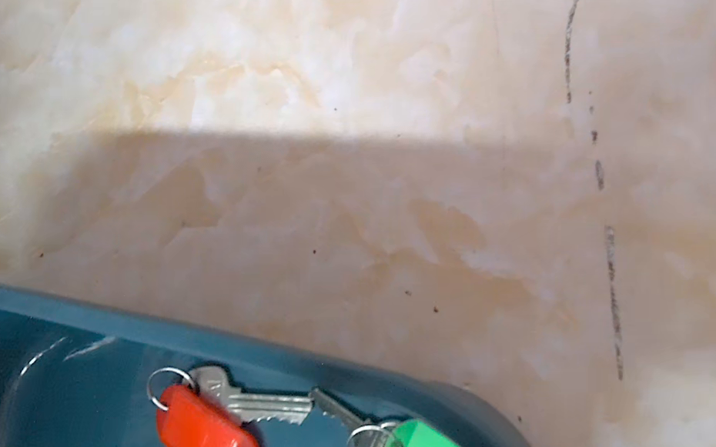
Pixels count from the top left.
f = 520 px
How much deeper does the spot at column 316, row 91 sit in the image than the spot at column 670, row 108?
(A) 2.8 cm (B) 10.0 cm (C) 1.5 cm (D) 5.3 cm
D
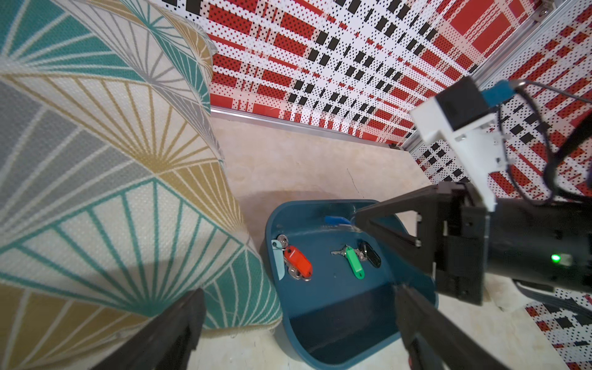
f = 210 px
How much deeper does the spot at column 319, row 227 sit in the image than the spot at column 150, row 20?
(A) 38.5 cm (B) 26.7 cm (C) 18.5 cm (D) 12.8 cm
D
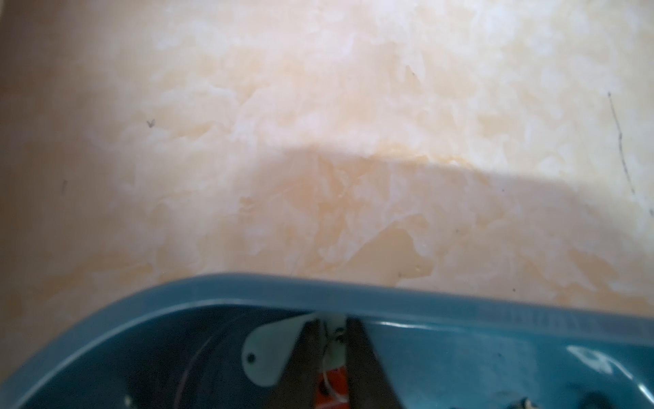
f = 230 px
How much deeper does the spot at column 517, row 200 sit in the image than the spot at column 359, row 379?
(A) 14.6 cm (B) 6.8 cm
B
